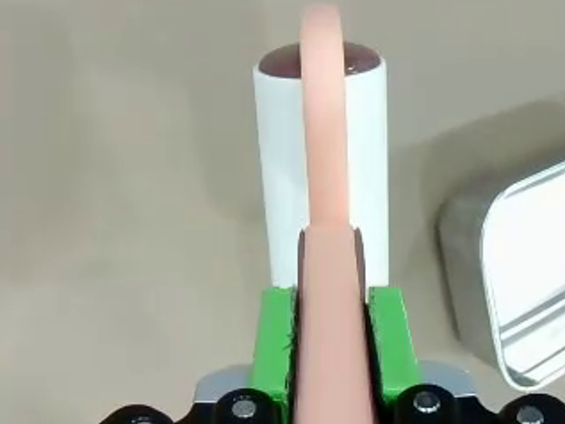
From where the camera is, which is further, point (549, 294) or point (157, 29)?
point (549, 294)

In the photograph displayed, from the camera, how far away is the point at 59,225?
301 millimetres

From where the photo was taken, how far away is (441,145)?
0.37 metres

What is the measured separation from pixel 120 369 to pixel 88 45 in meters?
0.16

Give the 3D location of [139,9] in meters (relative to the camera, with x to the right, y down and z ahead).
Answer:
(-0.070, -0.097, 0.300)

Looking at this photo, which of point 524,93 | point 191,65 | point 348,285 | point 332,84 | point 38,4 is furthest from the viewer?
point 524,93

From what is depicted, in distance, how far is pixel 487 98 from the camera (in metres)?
0.38

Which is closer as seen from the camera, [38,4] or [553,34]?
[38,4]

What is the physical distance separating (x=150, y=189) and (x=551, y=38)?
0.28m

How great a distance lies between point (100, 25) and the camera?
0.29 meters

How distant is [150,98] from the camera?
0.31 meters

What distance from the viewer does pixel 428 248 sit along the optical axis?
0.38 metres

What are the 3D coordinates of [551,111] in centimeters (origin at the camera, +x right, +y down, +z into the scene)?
(17.9, -6.5, 40.2)

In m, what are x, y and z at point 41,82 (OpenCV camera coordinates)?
(-0.114, -0.059, 0.288)

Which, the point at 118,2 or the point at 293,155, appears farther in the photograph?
the point at 118,2

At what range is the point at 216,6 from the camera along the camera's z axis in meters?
0.31

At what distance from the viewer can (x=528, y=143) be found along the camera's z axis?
397 mm

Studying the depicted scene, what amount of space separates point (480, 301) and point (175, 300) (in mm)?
162

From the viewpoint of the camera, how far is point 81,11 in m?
0.29

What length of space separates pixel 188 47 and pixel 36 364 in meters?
0.18

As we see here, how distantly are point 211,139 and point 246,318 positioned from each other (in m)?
0.10

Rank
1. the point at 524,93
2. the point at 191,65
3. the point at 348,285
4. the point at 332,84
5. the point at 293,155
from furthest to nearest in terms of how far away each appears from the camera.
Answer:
the point at 524,93
the point at 191,65
the point at 293,155
the point at 332,84
the point at 348,285

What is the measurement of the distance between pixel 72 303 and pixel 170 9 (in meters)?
0.15
